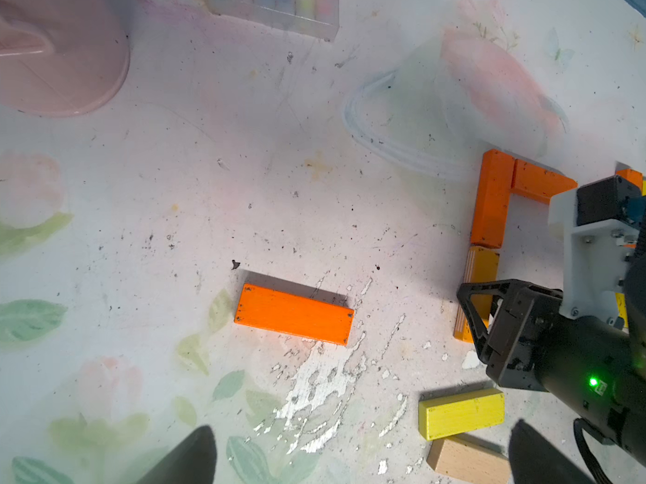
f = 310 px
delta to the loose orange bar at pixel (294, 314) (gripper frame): Left by 5.2 cm, down by 6.1 cm and forward by 13.3 cm.
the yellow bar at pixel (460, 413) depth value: 29.2 cm.
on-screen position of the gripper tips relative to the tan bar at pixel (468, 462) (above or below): Above.
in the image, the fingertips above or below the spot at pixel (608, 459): Above.
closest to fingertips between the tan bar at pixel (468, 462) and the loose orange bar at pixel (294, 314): The loose orange bar.
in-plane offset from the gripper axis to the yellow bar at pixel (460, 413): Right by 9.3 cm and down by 16.9 cm.
